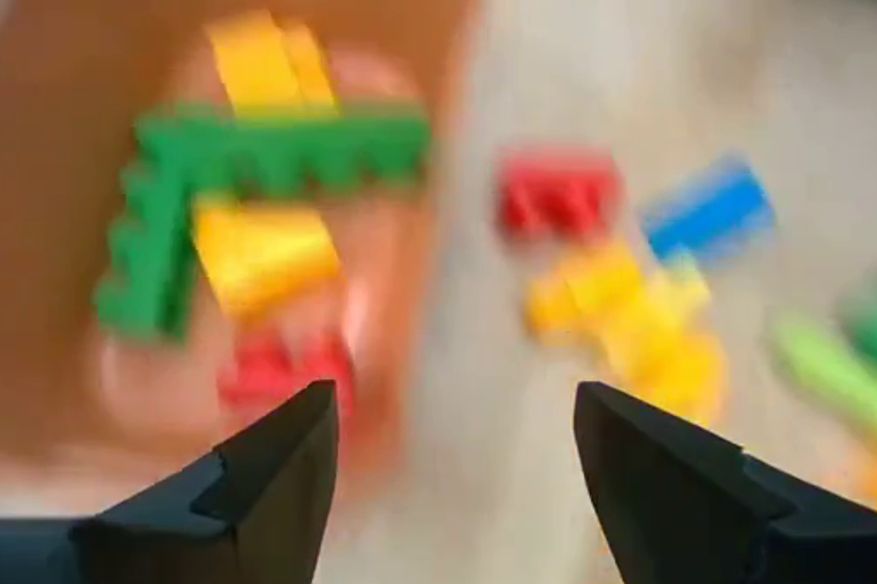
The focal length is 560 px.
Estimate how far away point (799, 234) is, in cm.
33.2
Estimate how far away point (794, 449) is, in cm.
30.1
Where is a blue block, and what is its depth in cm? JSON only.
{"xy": [721, 208], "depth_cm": 31.3}
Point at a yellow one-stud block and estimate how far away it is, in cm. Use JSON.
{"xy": [262, 245], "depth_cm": 27.8}
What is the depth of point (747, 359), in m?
0.312
